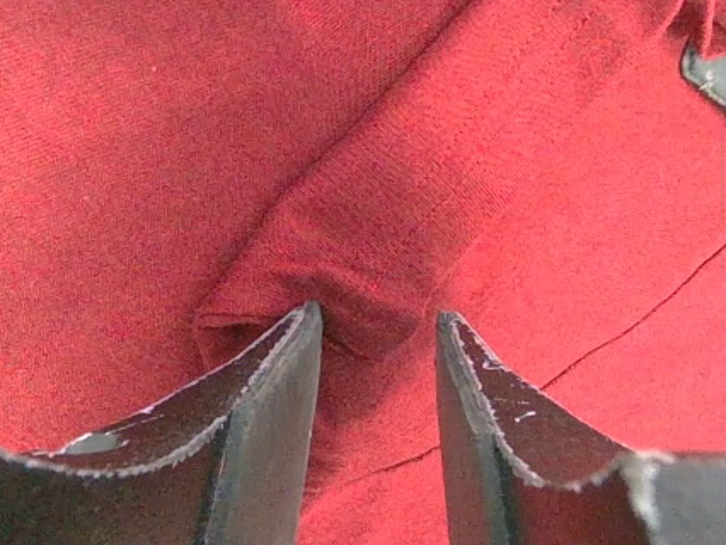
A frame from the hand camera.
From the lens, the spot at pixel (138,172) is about 5.2 in away.
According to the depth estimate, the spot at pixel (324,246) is 5.7 in from the camera.
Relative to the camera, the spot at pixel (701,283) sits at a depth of 8.9 in.
